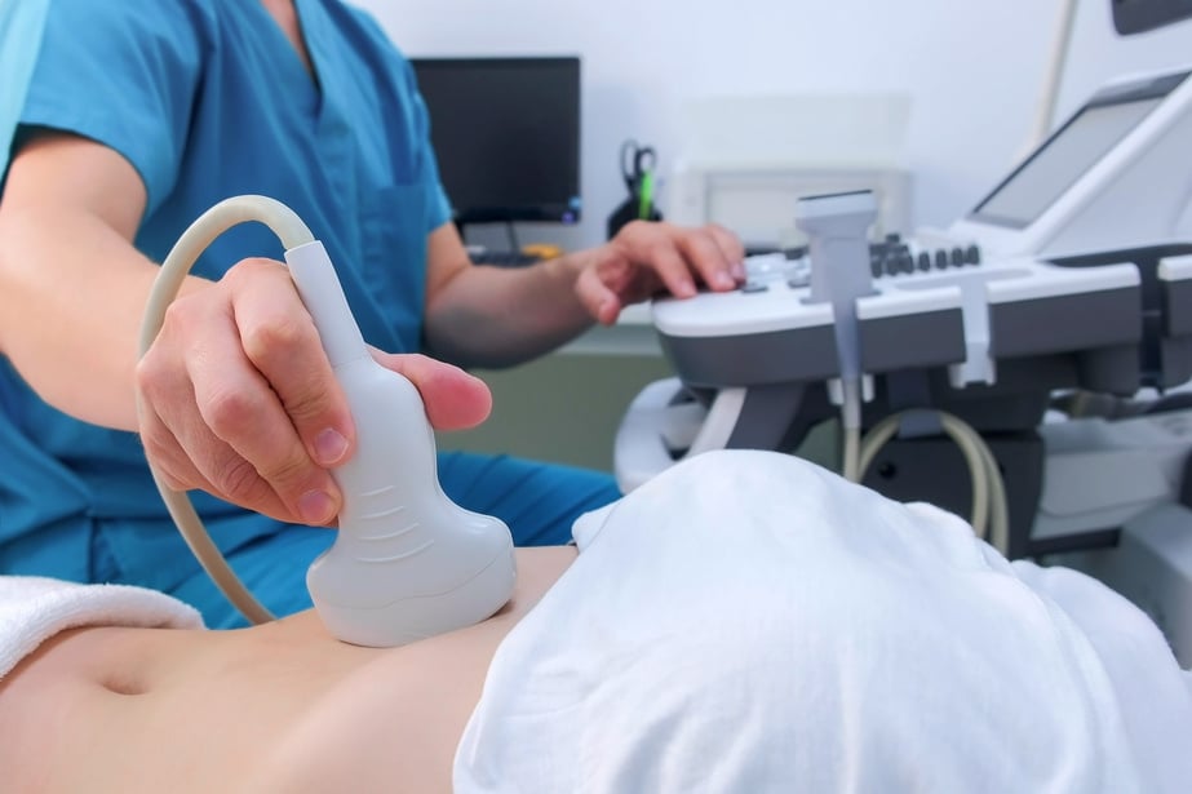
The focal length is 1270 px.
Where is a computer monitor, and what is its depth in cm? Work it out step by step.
Position in the image: (505, 136)
Endpoints: (465, 58), (550, 221)
Apparent size = √((550 - 465)² + (221 - 58)²) = 184 px
Actual size ≈ 30.7 cm
Distance from the camera = focal length · actual size / apparent size = 1270 · 30.7 / 184 = 211.9 cm
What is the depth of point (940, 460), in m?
1.122
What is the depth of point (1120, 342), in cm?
101.9
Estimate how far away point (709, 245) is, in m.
1.236
